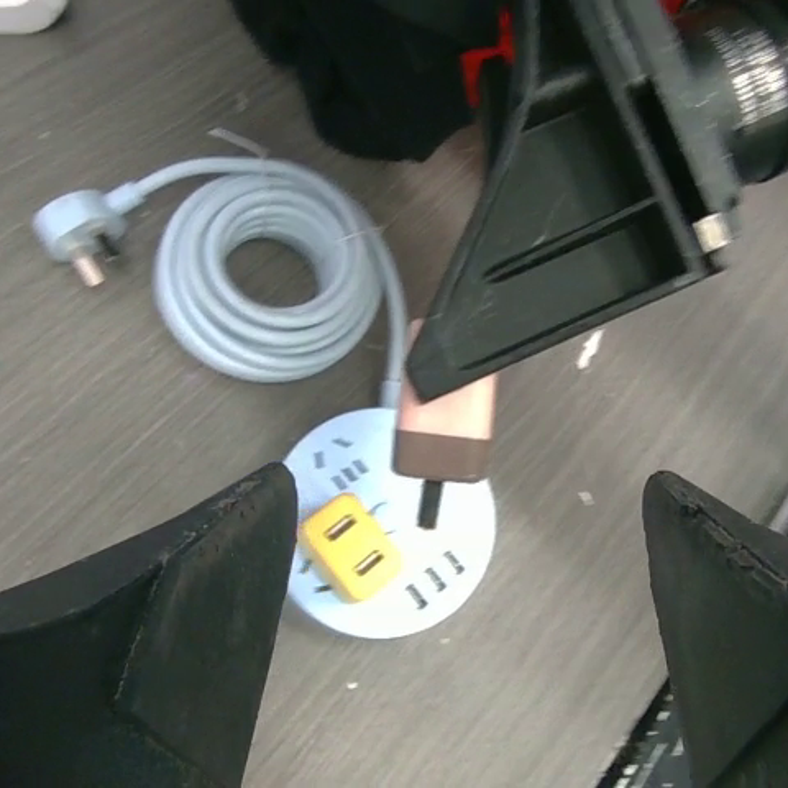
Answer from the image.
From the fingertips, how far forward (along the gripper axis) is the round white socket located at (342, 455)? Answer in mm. 113 mm
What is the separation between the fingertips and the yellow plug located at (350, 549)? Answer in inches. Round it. 6 in
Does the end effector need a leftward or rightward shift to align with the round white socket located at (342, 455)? Left
